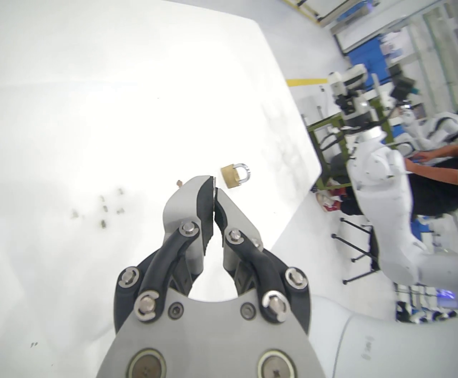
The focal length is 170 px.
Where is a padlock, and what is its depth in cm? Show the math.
Pixel: (234, 175)
Edges: (232, 164), (240, 185)
Size in the image = √((240 - 232)² + (185 - 164)²) = 22 px
True size ≈ 4.4 cm
Depth = focal length · true size / size in the image = 170 · 4.4 / 22 = 34.0 cm
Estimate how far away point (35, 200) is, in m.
0.17
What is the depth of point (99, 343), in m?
0.18
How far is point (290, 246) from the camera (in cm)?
158.8
